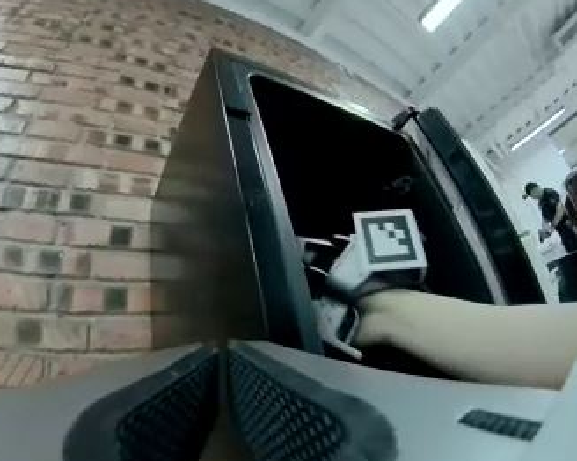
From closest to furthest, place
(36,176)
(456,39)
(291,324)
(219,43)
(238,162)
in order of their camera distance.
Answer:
(291,324), (238,162), (36,176), (219,43), (456,39)

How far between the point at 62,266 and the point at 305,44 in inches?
75.61

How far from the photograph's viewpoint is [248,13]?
135.5cm

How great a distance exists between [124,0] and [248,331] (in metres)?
1.325

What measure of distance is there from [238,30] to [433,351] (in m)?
1.477

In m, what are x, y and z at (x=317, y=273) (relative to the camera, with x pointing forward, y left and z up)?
(0.280, -0.030, -0.045)

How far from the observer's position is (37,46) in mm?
430

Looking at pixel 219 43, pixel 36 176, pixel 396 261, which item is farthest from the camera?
pixel 219 43

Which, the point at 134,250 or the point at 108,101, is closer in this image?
the point at 134,250

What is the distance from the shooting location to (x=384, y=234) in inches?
10.56

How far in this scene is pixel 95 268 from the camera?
0.378m

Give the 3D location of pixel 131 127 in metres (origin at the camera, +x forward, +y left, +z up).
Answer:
(0.527, 0.368, 0.245)

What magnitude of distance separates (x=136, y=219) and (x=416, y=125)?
53.6 cm

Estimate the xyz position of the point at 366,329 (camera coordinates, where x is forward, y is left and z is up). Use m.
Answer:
(0.267, -0.080, -0.100)

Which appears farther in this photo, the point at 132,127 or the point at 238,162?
the point at 132,127

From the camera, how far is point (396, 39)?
2.126 metres

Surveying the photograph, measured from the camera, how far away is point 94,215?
0.407 metres

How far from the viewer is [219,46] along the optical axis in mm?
929

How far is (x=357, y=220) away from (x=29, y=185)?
0.554 m

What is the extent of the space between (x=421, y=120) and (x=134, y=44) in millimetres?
869

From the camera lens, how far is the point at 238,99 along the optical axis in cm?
20.5

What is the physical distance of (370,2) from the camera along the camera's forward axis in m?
1.732
